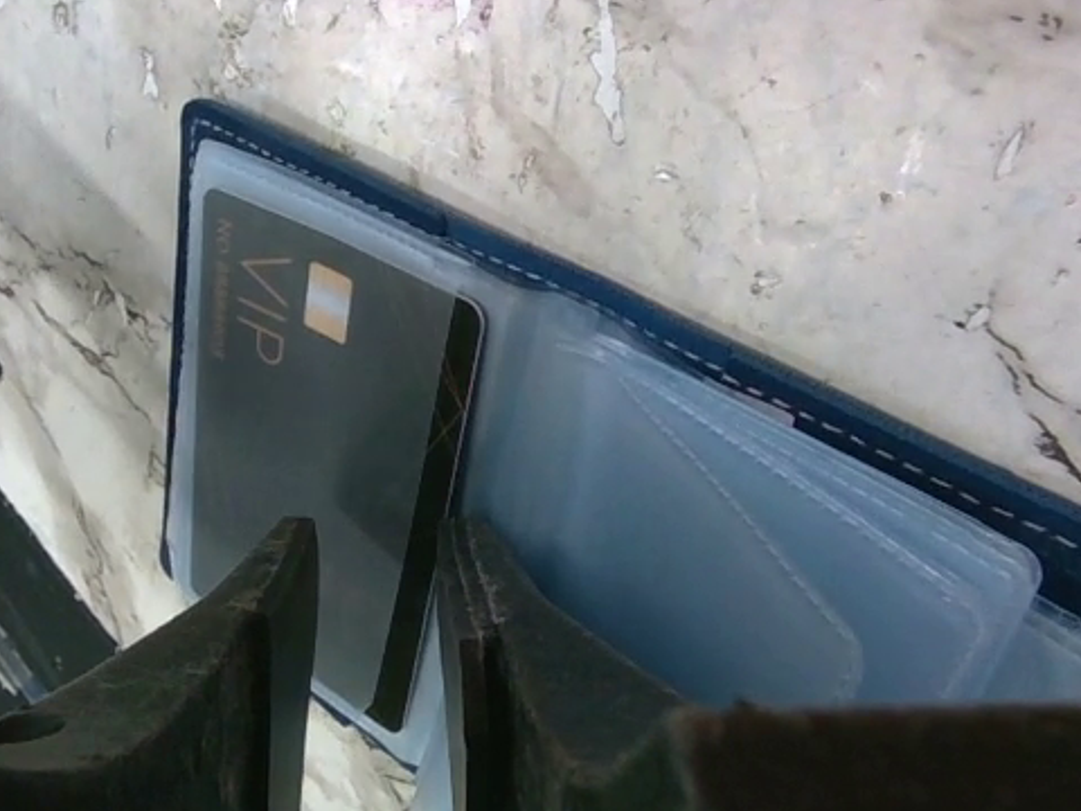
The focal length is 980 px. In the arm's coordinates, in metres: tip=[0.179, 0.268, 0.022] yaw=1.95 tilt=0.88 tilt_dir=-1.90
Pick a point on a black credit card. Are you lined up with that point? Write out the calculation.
Black credit card: at (336, 354)
Spot straight below the gripper: (400, 527)
Error right in the picture ≈ -0.012 m
Error up in the picture ≈ 0.026 m
Picture right, in the arm's axes = (cos(yaw), sin(yaw)) = (cos(1.95), sin(1.95)) = (-0.370, 0.929)
Picture up, in the arm's axes = (-sin(yaw), cos(yaw)) = (-0.929, -0.370)
Move = error right × picture right + error up × picture up = -0.012 × (-0.370, 0.929) + 0.026 × (-0.929, -0.370) = (-0.020, -0.021) m
New position = tip + move = (0.179, 0.268) + (-0.020, -0.021) = (0.159, 0.247) m
Distance to move = √((-0.020)² + (-0.021)²) = 0.029 m
Lined up (within 0.02 m)? 0.029 ≥ 0.02, so no
